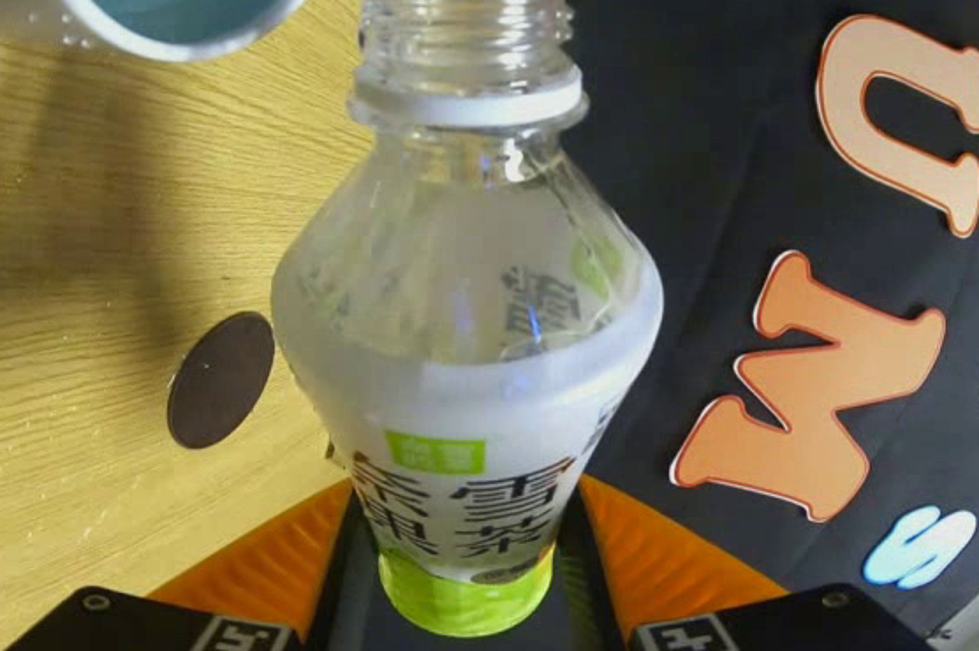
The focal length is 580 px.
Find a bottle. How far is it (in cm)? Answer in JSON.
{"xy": [467, 298], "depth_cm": 7.3}
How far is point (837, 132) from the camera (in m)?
0.649
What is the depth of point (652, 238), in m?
0.696
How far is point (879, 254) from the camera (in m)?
0.627
